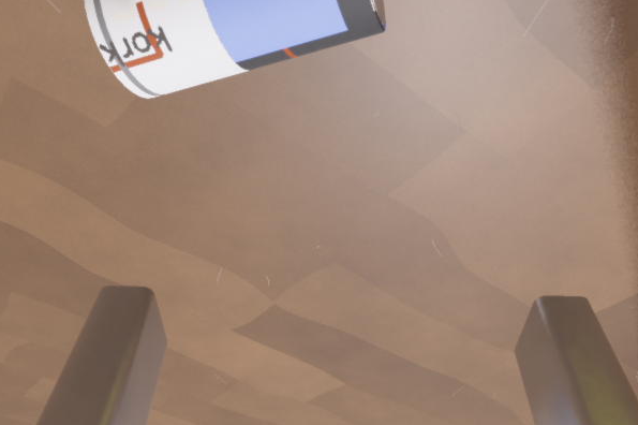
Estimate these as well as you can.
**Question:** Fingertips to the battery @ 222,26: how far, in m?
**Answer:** 0.068

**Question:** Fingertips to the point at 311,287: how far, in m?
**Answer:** 0.148

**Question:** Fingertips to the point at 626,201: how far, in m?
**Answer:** 0.147

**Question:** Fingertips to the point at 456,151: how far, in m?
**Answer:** 0.105

